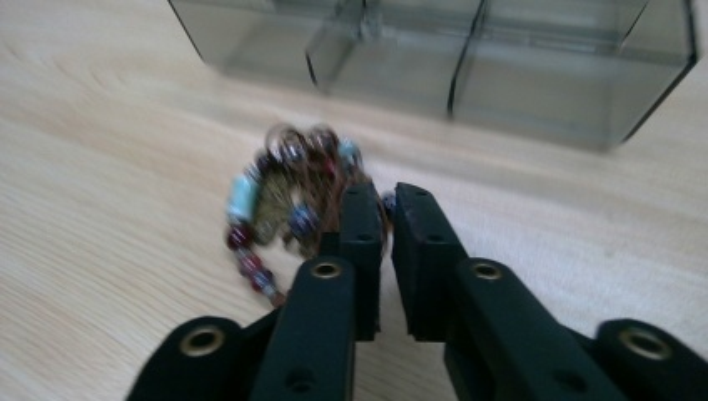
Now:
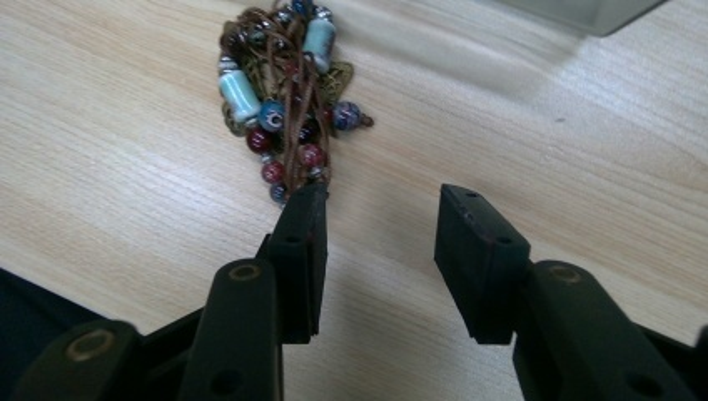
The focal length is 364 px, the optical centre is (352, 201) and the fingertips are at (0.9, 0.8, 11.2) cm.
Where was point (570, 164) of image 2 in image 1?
[640, 256]
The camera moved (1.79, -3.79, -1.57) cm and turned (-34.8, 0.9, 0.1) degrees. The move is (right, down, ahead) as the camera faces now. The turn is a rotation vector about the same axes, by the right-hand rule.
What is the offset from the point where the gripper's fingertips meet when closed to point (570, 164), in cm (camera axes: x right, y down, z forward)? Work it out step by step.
In image 1: (640, 256)
Lens distortion: small
Without the rotation = (640, 256) rotated by (34.8, -0.9, -0.1) degrees = (659, 22)
Disparity in y = 22 - 164 = -142 px
Pixels from centre = 22 - 201 = -179 px
Depth = (focal length * move down - pixels from centre * move ahead) / disparity = (364 * (-3.79) - (-179) * (-1.57)) / (-142) = (-1379.56 - 281.03) / (-142) = -1660.59 / (-142) = 11.7 cm
Right of the camera = (x - centre x) * depth / focal length = (570 - 352) * 11.7 / 364 = 7.0 cm
Down from the camera = (y - centre y) * depth / focal length = (164 - 201) * 11.7 / 364 = -1.2 cm
Offset = (right, down, depth) - fingertips = (7.0, -1.2, 11.7) - (0.9, 0.8, 11.2) = (6.1, -2.0, 0.5) cm
Is that point where the fingertips would close? no
